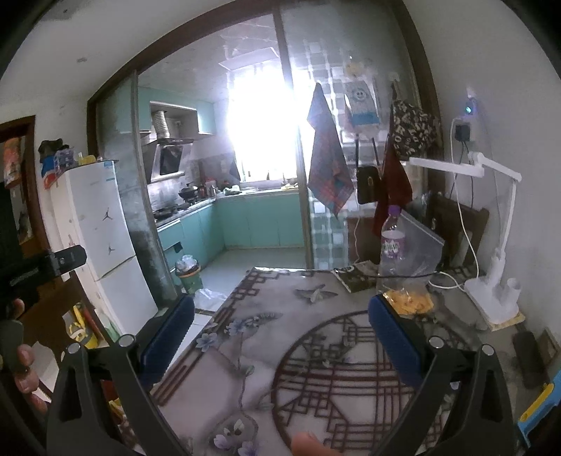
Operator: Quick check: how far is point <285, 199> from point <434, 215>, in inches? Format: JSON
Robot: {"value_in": 77.5}
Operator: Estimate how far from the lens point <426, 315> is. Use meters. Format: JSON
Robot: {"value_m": 0.428}
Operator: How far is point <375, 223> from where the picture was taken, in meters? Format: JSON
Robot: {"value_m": 1.013}
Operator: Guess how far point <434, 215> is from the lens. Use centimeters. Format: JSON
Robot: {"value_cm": 86.0}
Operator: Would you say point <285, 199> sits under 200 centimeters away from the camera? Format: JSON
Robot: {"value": false}
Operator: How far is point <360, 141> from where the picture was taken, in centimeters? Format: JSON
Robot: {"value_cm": 95.6}
